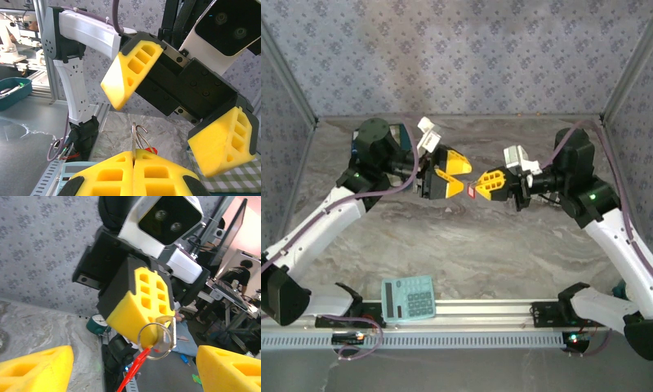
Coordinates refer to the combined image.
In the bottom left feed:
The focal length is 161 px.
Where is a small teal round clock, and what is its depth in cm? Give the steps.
Position in the image: (97, 324)
Edge pixels: (91, 317), (103, 333)
Apparent size = sqrt((103 - 91)^2 + (333 - 317)^2) = 20 px
True size: about 8.4 cm
Distance from the camera = focal length * true size / apparent size = 161 * 8.4 / 20 = 67.6 cm
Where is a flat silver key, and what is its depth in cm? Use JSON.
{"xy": [170, 328], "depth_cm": 10.3}
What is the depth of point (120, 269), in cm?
13.8
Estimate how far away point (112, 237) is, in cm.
13.8
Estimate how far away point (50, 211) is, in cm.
55.0
